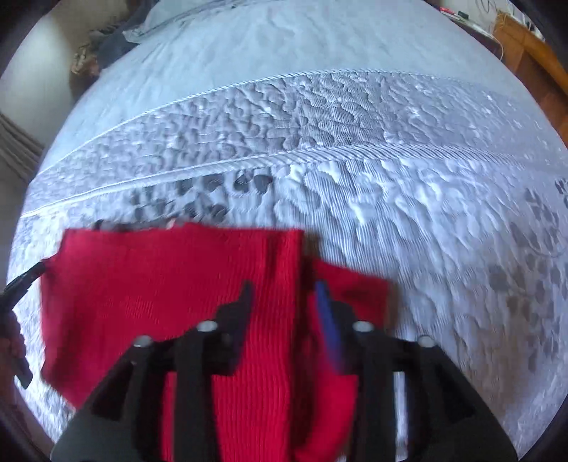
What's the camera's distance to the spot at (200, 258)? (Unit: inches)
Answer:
6.4 in
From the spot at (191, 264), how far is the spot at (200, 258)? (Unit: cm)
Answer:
0.9 cm
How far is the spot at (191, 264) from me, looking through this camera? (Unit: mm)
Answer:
162 mm
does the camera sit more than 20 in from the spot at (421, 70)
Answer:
Nope
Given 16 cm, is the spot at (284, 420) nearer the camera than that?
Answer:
Yep
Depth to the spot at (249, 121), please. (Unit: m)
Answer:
0.222 m
